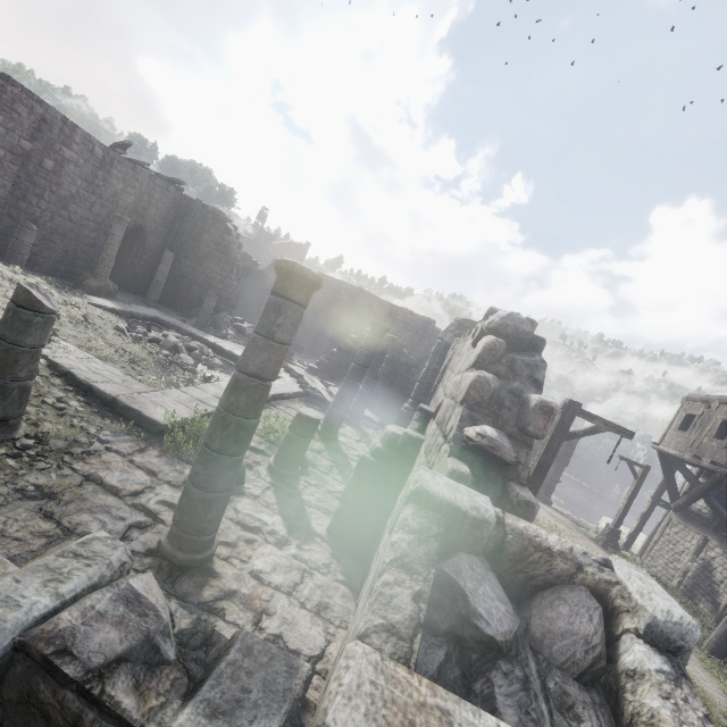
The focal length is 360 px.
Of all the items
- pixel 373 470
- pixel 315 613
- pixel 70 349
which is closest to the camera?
pixel 315 613

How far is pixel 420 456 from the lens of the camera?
540 cm

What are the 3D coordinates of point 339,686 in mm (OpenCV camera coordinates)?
(-77, 1019, 1146)

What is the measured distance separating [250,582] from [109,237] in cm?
1814

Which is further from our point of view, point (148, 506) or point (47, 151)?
point (47, 151)

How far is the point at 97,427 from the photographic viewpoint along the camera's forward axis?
662 cm

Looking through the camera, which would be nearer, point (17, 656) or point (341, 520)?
point (17, 656)

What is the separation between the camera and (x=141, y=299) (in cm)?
2155

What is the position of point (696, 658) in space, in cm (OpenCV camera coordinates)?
(859, 760, 937)

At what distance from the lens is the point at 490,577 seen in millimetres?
1798

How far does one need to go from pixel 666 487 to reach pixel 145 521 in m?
25.6

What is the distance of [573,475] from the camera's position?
71438 millimetres

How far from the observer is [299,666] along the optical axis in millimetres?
1991

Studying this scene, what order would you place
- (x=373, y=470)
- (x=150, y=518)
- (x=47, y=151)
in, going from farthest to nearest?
(x=47, y=151)
(x=373, y=470)
(x=150, y=518)

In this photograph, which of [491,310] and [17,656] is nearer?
[17,656]

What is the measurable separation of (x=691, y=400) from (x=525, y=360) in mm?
19977

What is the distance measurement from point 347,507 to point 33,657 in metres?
5.40

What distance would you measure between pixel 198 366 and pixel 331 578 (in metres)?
10.5

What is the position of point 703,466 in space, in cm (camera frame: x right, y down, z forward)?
(1410, 426, 1506)

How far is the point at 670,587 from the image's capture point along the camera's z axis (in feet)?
50.7

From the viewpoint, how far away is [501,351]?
13.3 ft

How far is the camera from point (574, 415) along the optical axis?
7.90 m

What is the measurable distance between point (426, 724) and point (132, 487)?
5.83 meters
